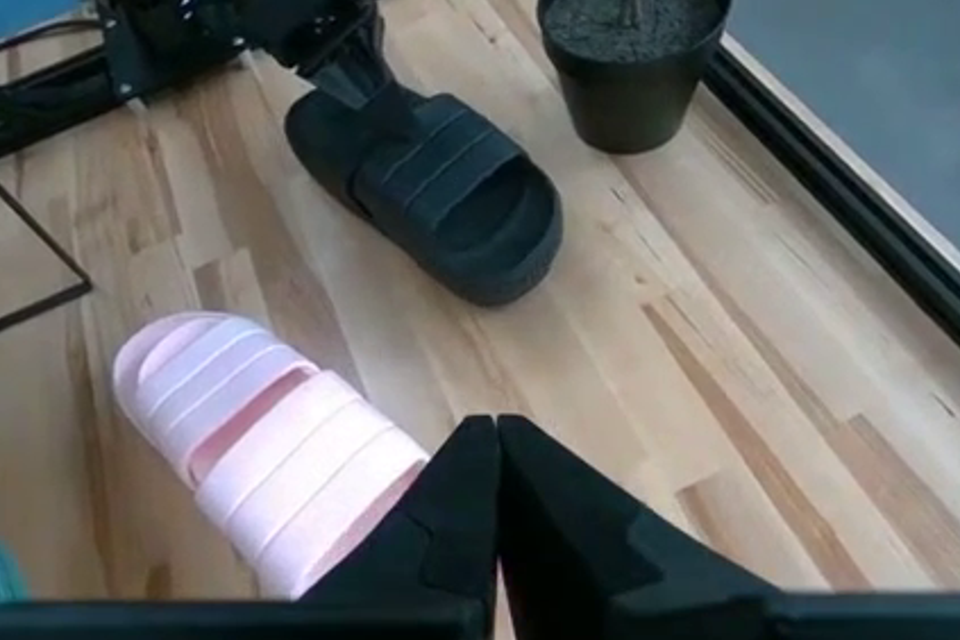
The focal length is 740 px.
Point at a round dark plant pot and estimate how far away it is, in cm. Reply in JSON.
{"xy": [627, 98], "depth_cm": 48.8}
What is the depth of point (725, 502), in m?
0.401
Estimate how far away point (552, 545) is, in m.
0.073
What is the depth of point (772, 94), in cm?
52.7
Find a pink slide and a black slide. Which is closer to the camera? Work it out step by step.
Pink slide: pixel (298, 466), depth ≈ 35.3 cm
Black slide: pixel (450, 191), depth ≈ 44.7 cm
Comparison: 35.3 < 44.7
Closer: pink slide
